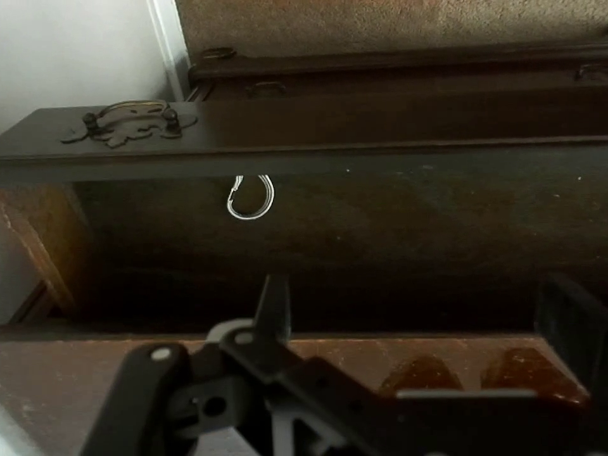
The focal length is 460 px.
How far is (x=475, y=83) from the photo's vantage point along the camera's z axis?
2.705 ft

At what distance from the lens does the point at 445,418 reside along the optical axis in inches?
3.23

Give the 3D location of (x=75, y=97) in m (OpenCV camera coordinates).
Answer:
(-0.323, -0.185, 0.678)

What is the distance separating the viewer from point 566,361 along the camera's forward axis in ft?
0.451

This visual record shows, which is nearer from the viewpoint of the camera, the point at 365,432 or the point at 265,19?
the point at 365,432

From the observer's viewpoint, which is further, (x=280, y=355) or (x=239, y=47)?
(x=239, y=47)

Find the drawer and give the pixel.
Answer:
(376, 228)

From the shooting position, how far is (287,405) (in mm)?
94

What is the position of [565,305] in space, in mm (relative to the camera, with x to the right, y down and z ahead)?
(80, 24, 138)

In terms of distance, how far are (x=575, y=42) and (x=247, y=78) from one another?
0.634 meters

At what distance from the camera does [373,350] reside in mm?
365

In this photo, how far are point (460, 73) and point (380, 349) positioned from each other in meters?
0.686

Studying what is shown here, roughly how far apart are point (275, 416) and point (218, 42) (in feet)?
3.310

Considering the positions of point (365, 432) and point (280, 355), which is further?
point (280, 355)

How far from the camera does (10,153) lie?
411 mm

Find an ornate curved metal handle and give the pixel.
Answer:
(125, 130)

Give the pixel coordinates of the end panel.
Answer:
(47, 235)

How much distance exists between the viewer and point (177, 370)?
4.05 inches

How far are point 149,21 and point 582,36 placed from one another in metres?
0.852

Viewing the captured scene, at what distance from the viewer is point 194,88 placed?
35.09 inches
